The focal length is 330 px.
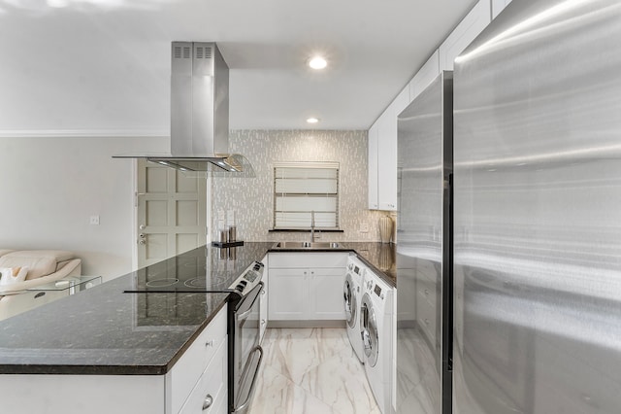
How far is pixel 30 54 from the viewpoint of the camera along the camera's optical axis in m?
2.20

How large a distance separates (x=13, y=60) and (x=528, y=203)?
10.5ft

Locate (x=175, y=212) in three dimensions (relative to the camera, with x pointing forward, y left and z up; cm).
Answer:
(439, 182, -7)

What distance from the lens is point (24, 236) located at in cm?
431

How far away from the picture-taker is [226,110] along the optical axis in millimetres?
2318

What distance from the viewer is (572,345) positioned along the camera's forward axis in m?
0.49

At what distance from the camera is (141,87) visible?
2.80m

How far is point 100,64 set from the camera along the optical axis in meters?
2.33

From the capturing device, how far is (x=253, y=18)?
1.74 metres

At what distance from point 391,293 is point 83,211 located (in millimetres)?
4248

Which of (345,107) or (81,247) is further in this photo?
(81,247)

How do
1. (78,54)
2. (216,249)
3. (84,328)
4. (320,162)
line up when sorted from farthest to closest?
(320,162) → (216,249) → (78,54) → (84,328)

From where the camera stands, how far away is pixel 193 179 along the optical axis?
14.5 feet

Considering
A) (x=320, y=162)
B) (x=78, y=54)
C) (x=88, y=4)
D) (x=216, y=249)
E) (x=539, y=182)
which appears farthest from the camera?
(x=320, y=162)

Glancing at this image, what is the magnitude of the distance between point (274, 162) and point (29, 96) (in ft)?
8.21

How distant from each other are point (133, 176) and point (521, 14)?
463cm

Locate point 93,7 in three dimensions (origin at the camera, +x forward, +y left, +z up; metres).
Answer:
(1.63, 1.08, 1.00)

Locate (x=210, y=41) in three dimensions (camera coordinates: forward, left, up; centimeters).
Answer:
(198, 61, 101)

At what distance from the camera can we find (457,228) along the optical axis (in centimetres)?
91

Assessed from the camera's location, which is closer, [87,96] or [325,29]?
[325,29]

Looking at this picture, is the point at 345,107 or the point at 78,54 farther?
the point at 345,107

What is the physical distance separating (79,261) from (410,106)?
451cm

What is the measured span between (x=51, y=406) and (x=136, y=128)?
13.0 ft
